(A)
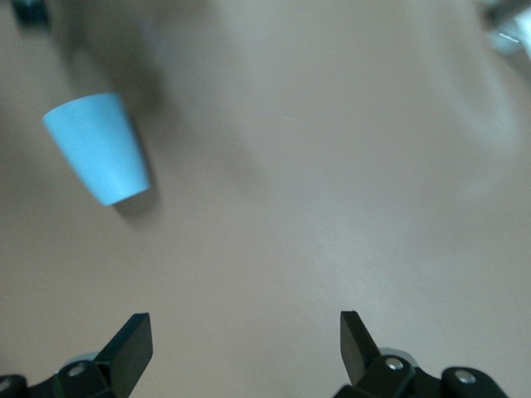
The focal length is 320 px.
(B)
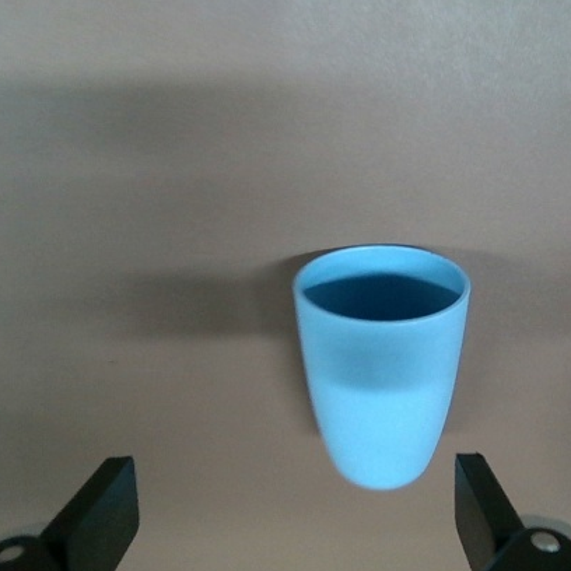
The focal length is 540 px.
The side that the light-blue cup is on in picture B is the right.
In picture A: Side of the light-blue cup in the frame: left.
